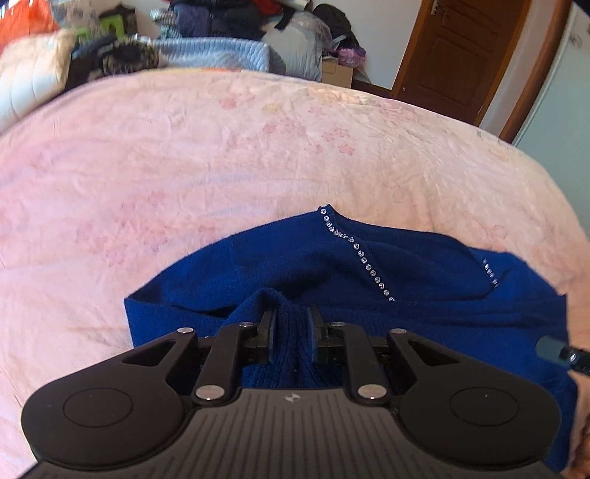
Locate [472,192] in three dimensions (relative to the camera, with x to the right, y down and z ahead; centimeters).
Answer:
(26.5, -7.8, 33.9)

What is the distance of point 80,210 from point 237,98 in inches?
11.26

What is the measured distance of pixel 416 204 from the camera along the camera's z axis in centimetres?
29.6

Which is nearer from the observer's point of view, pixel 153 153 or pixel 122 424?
pixel 122 424

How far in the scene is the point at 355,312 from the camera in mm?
171

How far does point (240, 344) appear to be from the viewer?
87 mm

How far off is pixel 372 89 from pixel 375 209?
7.041 ft

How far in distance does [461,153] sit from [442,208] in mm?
201

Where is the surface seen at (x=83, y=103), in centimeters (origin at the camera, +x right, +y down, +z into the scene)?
(-36.8, -24.9, 33.2)

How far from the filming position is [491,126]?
6.036 ft

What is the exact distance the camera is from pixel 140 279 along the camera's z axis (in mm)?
192

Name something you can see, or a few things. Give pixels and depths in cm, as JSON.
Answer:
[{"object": "pink bedspread", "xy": [221, 155], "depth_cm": 29.3}, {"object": "brown door", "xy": [453, 55], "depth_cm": 153.0}, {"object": "small royal-blue knit sweater", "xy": [332, 272], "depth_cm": 21.3}]

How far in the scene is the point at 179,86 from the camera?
0.398 metres

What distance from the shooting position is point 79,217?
0.693 feet

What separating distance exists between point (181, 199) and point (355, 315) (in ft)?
0.612

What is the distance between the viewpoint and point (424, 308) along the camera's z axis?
20.0 cm

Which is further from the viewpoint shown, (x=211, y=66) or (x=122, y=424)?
(x=211, y=66)
